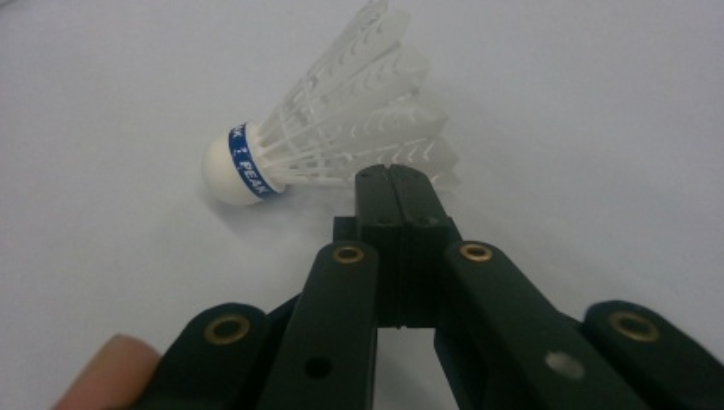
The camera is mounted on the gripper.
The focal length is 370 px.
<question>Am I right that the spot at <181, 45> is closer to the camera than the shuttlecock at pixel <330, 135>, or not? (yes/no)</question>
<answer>no</answer>
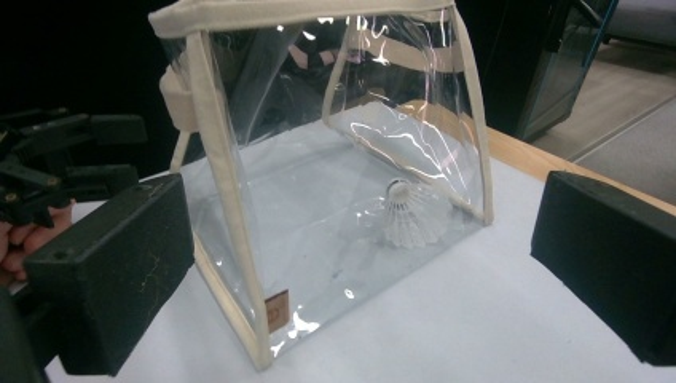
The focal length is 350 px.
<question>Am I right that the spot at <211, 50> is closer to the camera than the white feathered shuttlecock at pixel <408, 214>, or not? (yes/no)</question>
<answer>yes</answer>
